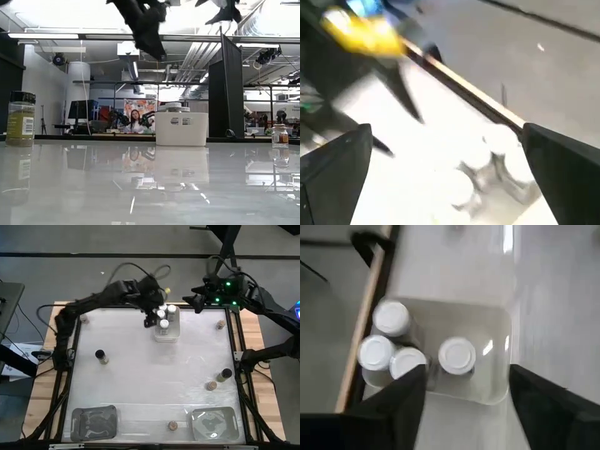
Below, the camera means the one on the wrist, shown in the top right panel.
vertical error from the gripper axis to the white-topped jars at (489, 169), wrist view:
195 mm down
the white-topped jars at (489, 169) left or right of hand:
Right
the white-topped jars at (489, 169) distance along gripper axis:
221 mm
